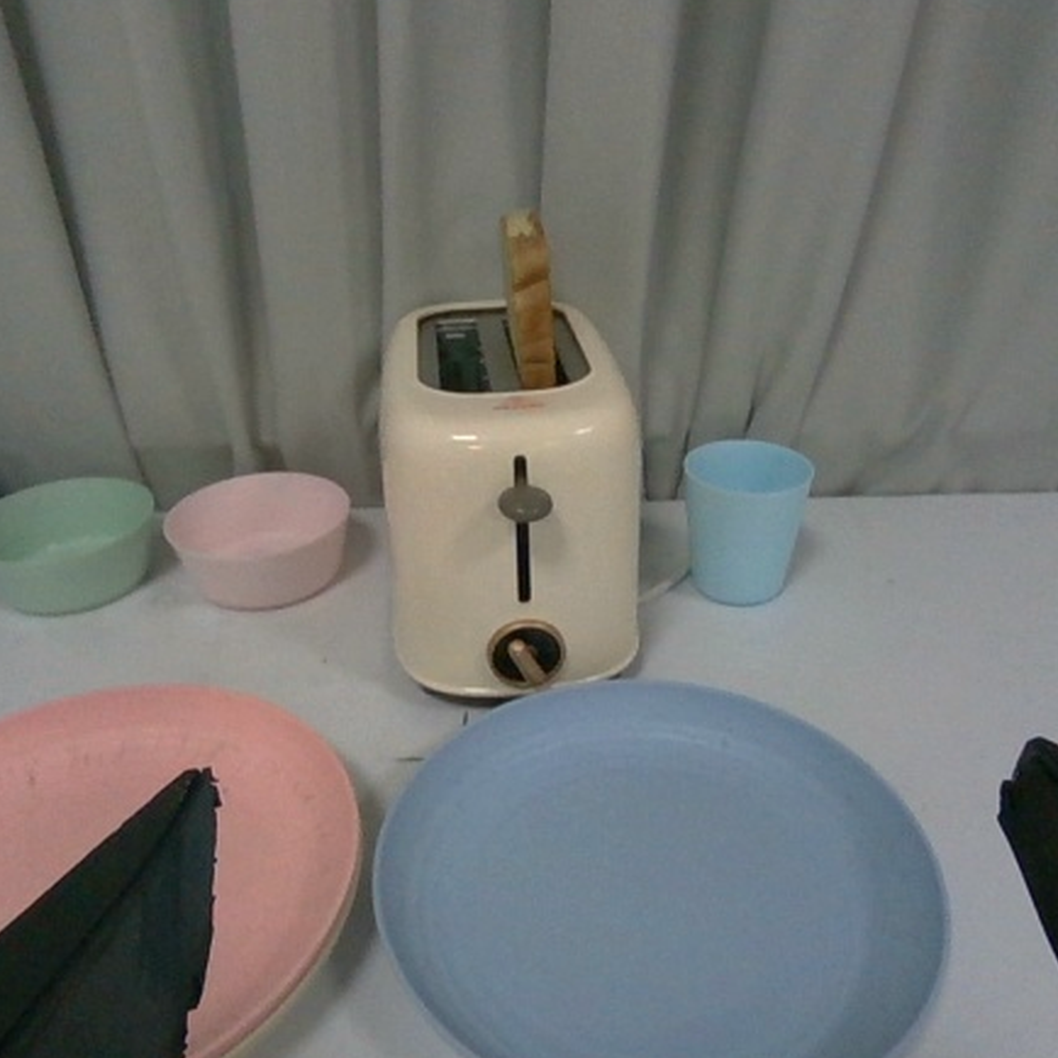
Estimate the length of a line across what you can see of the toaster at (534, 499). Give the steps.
Actual size: about 12.6 cm
Endpoints: (386, 499), (639, 499)
Size in the image = 639 - 386 = 253 px
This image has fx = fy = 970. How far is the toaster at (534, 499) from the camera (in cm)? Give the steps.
Depth = focal length * actual size / size in the image = 970 * 12.6 / 253 = 48.3 cm
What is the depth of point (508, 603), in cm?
48.4
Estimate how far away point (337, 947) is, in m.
0.390
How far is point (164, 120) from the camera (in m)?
0.545
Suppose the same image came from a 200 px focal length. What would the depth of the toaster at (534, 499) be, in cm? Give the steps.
Depth = focal length * actual size / size in the image = 200 * 12.6 / 253 = 10.0 cm
